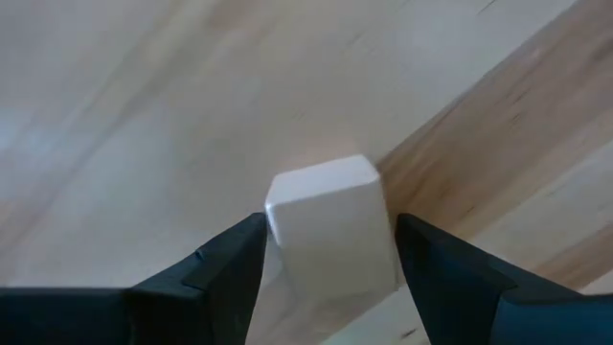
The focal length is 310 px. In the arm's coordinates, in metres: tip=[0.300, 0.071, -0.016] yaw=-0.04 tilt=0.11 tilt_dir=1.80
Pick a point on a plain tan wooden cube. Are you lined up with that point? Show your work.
Plain tan wooden cube: pixel (329, 230)
Going straight down, the gripper lands at: (337, 229)
Error right in the picture: about -0.003 m
Error up in the picture: about 0.009 m
Picture right, in the arm's axes = (cos(yaw), sin(yaw)) = (cos(-0.04), sin(-0.04)) = (0.999, -0.040)
Picture up, in the arm's axes = (-sin(yaw), cos(yaw)) = (0.040, 0.999)
Move = error right * picture right + error up * picture up = -0.003 * (0.999, -0.040) + 0.009 * (0.040, 0.999) = (-0.003, 0.009) m
New position = tip + move = (0.300, 0.071) + (-0.003, 0.009) = (0.297, 0.080) m
Length of the move = sqrt((-0.003)^2 + 0.009^2) = 0.009 m
Lined up (within 0.02 m)? 0.009 < 0.02, so yes
